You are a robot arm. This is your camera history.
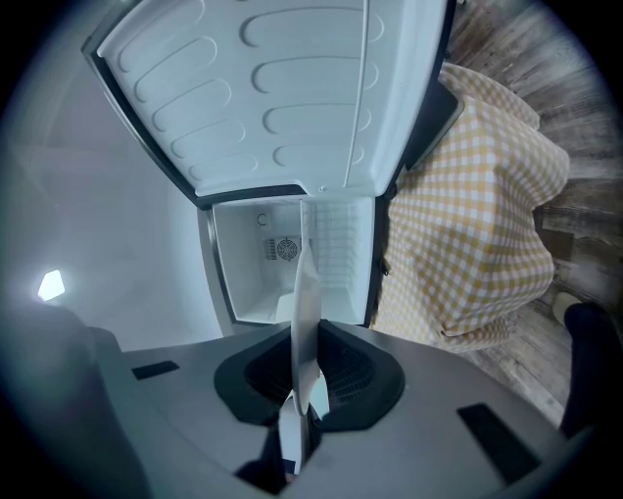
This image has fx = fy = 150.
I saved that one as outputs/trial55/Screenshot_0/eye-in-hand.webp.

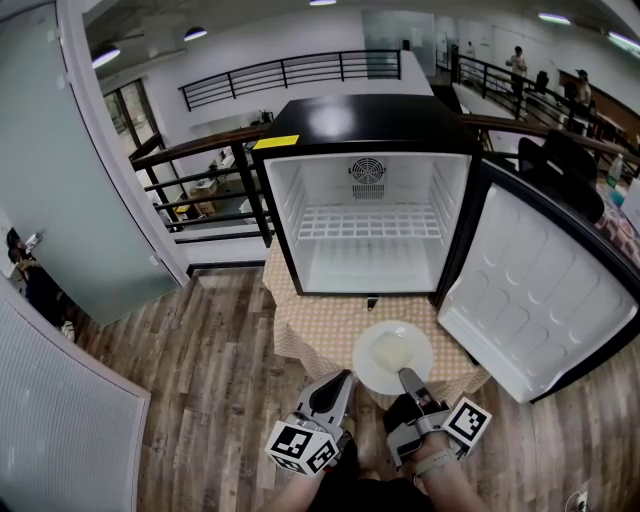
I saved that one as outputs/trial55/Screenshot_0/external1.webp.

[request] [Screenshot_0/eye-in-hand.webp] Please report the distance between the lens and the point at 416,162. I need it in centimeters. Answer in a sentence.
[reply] The camera depth at the point at 416,162 is 20.9 cm.
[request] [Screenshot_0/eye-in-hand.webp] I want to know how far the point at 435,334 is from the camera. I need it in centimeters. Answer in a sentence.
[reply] The point at 435,334 lies at roughly 17.3 cm from the camera.
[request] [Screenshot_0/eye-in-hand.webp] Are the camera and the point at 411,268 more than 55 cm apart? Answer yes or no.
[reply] No.
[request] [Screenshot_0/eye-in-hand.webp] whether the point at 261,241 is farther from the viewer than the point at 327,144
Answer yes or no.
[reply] Yes.
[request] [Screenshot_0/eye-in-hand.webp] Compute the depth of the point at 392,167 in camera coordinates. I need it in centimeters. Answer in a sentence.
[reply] From the look of it, the point at 392,167 is 17.9 cm from the camera.
